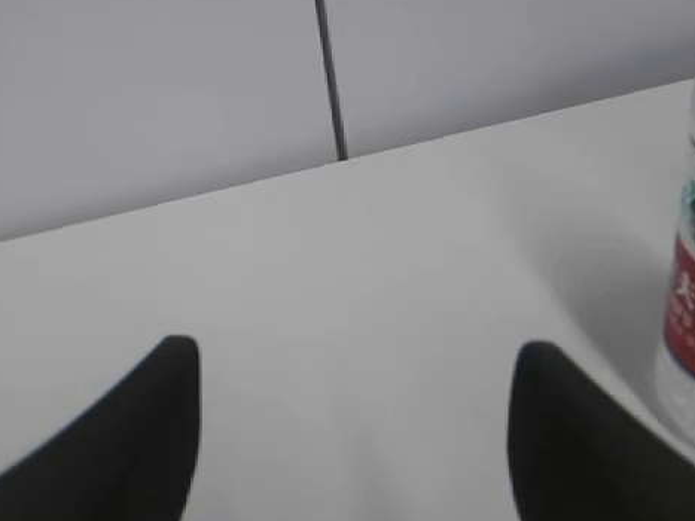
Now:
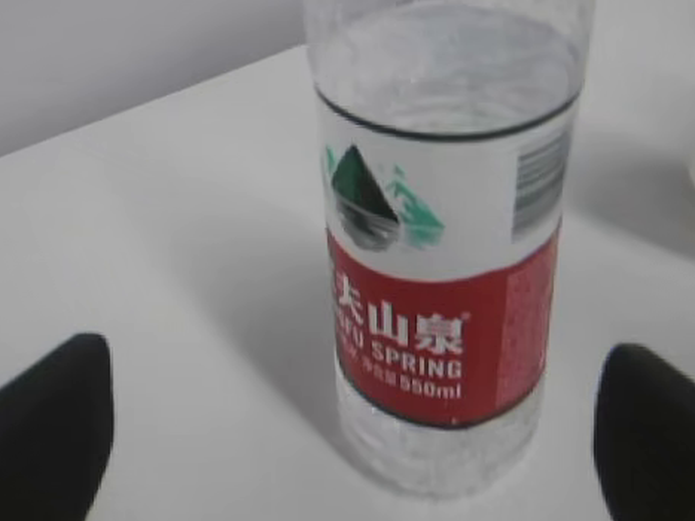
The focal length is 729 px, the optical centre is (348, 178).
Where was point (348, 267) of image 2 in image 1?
[691, 266]
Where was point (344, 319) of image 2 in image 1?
[677, 305]
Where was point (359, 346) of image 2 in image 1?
[686, 326]
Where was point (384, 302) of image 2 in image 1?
out of view
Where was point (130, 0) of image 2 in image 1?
[515, 36]
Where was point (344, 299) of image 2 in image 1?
[681, 290]
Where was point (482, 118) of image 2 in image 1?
out of view
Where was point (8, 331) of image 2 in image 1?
[410, 268]
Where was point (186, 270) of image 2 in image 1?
[538, 254]
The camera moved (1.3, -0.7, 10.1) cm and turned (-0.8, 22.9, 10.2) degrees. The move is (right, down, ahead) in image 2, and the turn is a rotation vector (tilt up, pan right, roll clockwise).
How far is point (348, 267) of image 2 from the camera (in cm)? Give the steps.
In image 1: (691, 266)
Lens distortion: small
With the camera's turn undone = (691, 266) rotated by (0.8, -22.9, -10.2) degrees = (386, 216)
Disparity in y = 216 - 267 = -51 px
Pixels from centre = 216 - 178 = 38 px
Depth = (focal length * move down - pixels from centre * move ahead) / disparity = (729 * (-0.7) - 38 * 10.1) / (-51) = (-510.3 - 383.8) / (-51) = -894.1 / (-51) = 17.5 cm
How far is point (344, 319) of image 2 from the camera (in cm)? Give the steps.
In image 1: (677, 305)
Lens distortion: small
With the camera's turn undone = (677, 305) rotated by (0.8, -22.9, -10.2) degrees = (381, 253)
Disparity in y = 253 - 319 = -66 px
Pixels from centre = 253 - 178 = 75 px
Depth = (focal length * move down - pixels from centre * move ahead) / disparity = (729 * (-0.7) - 75 * 10.1) / (-66) = (-510.3 - 757.5) / (-66) = -1267.8 / (-66) = 19.2 cm
